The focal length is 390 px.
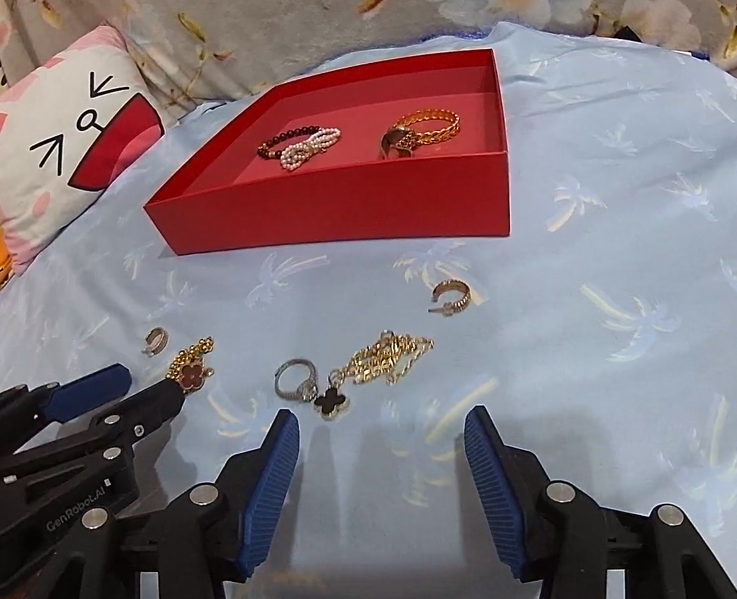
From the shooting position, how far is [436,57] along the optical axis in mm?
330

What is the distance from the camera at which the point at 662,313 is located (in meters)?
0.138

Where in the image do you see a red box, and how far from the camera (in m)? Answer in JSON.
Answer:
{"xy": [343, 207], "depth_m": 0.207}

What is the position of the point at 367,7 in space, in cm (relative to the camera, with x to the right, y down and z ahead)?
(-0.5, -40.8, 43.4)

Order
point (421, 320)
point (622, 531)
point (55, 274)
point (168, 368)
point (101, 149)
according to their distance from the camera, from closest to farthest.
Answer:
point (622, 531)
point (421, 320)
point (168, 368)
point (55, 274)
point (101, 149)

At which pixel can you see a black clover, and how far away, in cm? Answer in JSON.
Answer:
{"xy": [330, 402], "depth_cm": 15.4}

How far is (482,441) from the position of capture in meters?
0.098

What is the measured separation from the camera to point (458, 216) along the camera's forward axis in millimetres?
193

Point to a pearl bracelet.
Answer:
[311, 145]

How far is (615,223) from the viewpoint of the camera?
183 mm

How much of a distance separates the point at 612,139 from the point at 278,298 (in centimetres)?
27.1

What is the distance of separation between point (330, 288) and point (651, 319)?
157 mm

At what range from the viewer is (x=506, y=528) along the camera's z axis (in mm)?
71

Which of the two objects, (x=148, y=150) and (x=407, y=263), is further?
(x=148, y=150)

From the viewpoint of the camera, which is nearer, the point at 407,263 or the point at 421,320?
the point at 421,320

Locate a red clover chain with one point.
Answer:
(192, 368)

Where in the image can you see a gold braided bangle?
[421, 131]

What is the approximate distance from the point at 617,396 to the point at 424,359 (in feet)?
0.262

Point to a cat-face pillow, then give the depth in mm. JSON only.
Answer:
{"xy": [66, 163], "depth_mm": 438}

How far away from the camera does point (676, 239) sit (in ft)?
0.532

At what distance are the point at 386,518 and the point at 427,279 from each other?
11.3 centimetres

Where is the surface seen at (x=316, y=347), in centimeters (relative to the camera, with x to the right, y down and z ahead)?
(-2.4, 2.2, 17.8)

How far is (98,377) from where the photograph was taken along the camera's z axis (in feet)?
0.559
